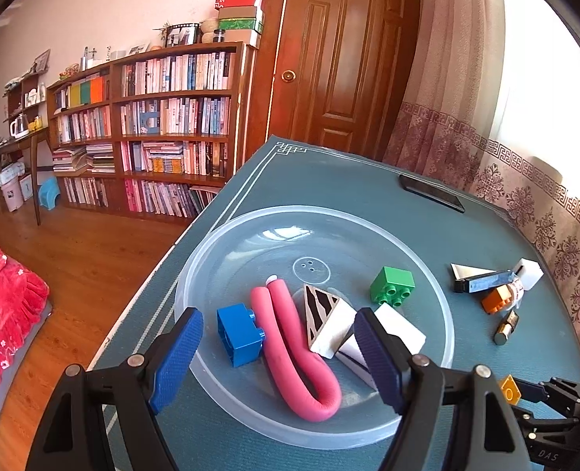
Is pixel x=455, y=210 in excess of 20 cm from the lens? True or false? True.
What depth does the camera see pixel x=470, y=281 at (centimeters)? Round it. 22 cm.
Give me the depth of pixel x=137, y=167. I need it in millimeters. 1266 mm.
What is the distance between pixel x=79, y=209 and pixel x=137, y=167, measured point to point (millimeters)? 804 mm.
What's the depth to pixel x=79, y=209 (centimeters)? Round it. 142 cm.
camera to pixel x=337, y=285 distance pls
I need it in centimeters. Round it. 22 cm.
